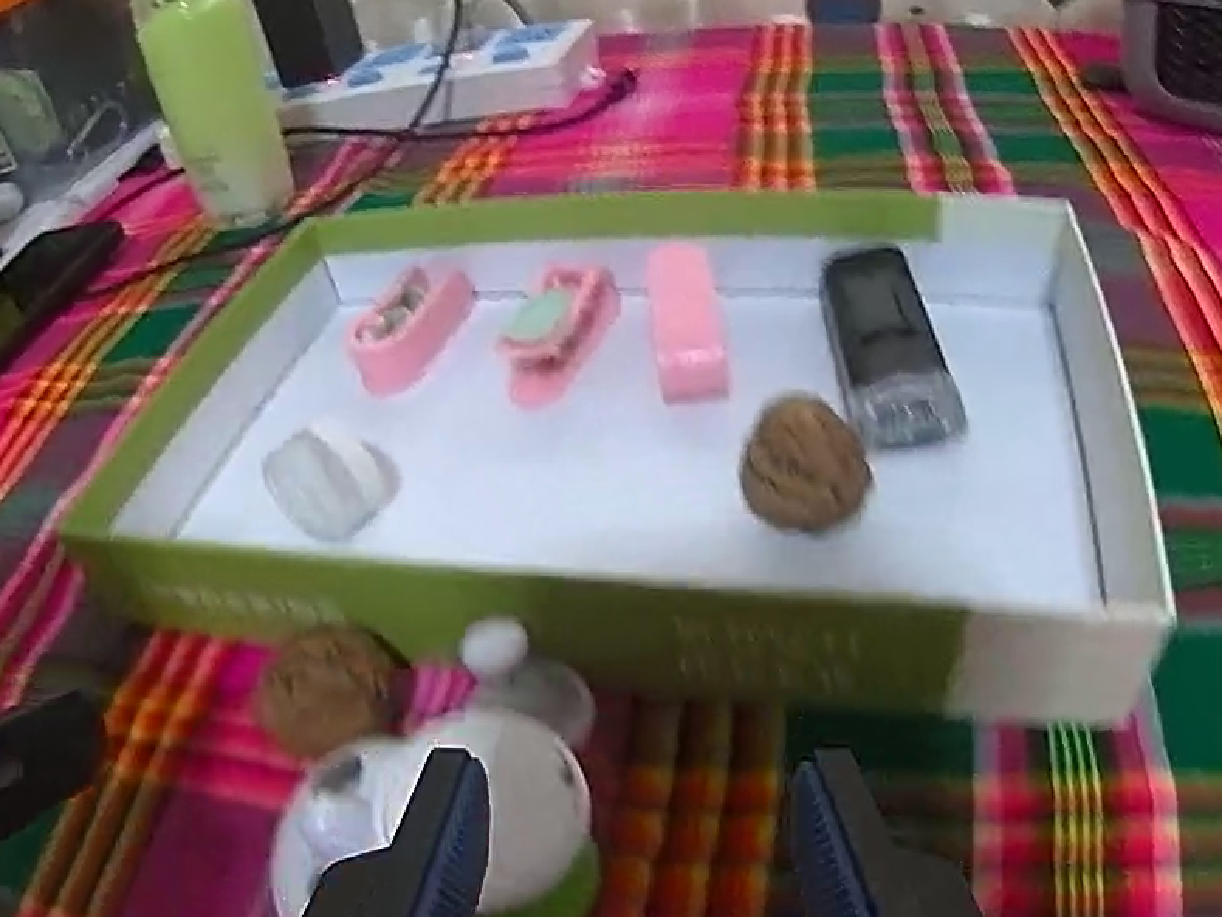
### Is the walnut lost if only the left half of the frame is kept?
yes

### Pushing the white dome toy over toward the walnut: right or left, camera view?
right

